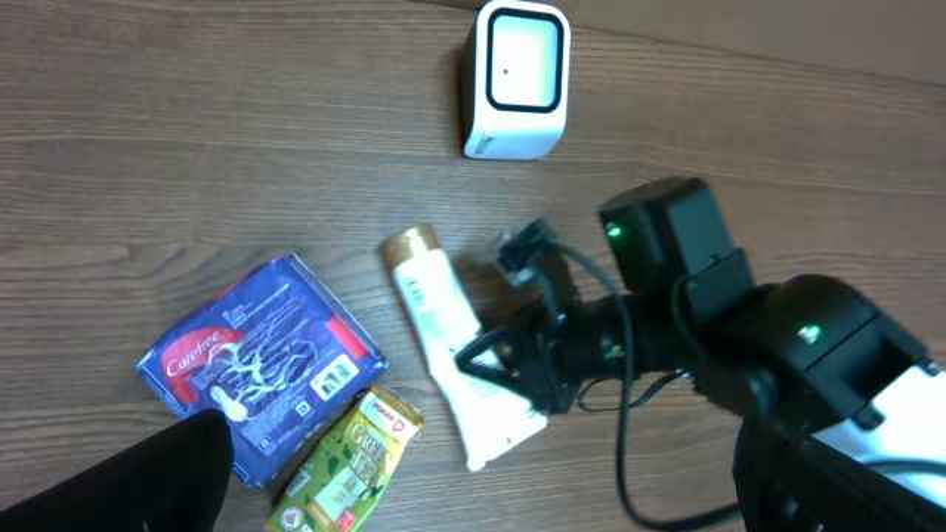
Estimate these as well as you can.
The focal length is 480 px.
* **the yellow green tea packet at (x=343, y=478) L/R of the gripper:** Left
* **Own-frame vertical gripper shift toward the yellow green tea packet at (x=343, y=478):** Down
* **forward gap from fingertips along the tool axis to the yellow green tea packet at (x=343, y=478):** 18.5 centimetres
